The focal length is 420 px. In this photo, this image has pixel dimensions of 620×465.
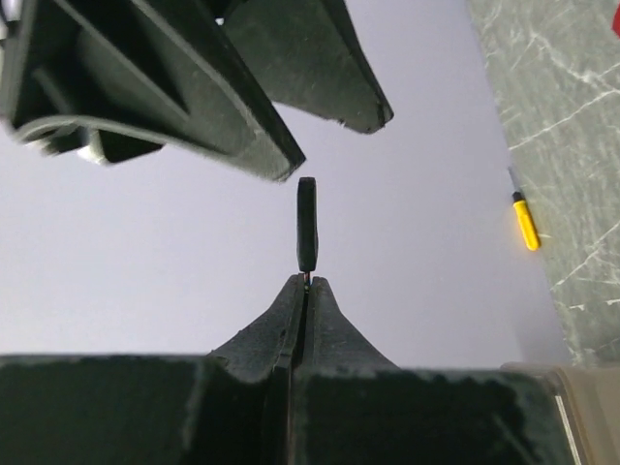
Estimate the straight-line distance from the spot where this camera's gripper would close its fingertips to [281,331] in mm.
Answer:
57

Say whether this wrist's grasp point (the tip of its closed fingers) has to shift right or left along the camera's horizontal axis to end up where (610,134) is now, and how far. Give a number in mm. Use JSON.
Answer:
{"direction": "right", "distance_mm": 302}

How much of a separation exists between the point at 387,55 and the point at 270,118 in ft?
2.499

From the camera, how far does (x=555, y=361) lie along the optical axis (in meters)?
0.615

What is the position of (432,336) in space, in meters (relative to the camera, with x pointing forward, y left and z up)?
(0.660, -0.197, -0.167)

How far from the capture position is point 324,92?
161 millimetres

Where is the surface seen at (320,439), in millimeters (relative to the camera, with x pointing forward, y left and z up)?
(31, -1, -15)

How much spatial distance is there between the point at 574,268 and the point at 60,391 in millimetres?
629

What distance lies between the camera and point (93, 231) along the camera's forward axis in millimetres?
775

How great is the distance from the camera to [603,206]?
445 mm

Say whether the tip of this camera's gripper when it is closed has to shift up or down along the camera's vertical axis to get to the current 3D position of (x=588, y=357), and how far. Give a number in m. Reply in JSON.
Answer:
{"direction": "down", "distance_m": 0.152}

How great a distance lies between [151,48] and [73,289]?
2.477 feet

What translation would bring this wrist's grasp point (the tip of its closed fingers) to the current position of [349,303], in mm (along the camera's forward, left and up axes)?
(548, -65, -101)

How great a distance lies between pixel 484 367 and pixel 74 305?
702mm

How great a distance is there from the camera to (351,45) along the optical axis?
0.491ft

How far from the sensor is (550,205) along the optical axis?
578 mm

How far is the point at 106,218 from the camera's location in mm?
776

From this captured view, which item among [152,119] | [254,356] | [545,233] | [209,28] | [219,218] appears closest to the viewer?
[254,356]

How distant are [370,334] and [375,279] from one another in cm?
9.1

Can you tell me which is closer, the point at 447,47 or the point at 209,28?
the point at 209,28

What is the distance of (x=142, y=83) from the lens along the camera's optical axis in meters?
0.131

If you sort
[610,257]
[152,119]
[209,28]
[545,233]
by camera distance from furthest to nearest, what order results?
[545,233], [610,257], [152,119], [209,28]

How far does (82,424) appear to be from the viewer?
1.25 inches

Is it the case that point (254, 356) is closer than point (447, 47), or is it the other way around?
point (254, 356)

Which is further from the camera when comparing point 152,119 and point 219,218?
point 219,218

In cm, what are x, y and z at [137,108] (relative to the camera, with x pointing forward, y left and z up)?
(13.8, 5.6, 4.0)

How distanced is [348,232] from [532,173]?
12.01 inches
